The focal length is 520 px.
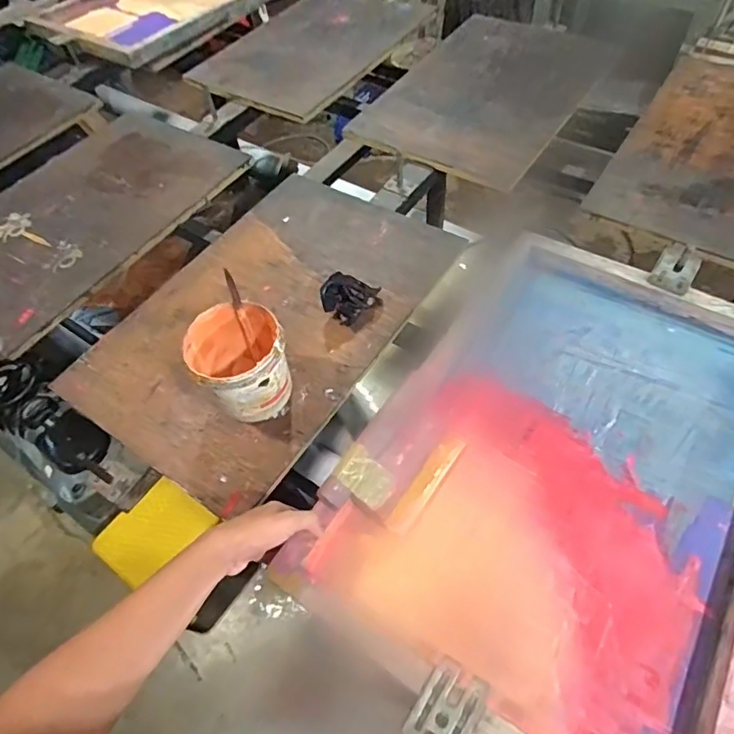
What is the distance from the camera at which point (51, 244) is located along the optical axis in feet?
3.25

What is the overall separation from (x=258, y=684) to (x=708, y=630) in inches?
47.97

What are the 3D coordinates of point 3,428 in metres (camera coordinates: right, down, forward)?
(-1.119, 0.190, 1.596)

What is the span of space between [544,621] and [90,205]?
1088 mm

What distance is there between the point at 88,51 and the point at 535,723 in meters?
1.77

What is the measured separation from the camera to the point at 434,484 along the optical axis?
64.0 cm

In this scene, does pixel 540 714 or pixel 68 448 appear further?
pixel 68 448

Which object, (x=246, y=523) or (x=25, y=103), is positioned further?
(x=25, y=103)

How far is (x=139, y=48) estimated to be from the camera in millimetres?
1302

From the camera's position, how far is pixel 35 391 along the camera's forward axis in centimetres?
157.6

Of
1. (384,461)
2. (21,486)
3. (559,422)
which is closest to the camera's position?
(384,461)

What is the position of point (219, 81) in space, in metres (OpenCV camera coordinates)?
(-0.388, -0.754, 1.367)

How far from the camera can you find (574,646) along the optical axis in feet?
1.78

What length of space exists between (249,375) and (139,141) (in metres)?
0.85

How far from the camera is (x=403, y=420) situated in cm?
65.1

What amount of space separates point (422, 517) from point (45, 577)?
4.876 feet

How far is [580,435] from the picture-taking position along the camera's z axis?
2.215 ft

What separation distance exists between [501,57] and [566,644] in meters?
1.30

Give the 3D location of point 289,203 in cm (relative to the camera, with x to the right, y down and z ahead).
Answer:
(-14.8, -31.4, 99.6)

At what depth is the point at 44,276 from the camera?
37.40 inches

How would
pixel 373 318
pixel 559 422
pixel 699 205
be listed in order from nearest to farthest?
pixel 559 422 < pixel 373 318 < pixel 699 205

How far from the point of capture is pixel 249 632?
56.54 inches

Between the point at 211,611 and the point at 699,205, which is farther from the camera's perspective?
the point at 211,611
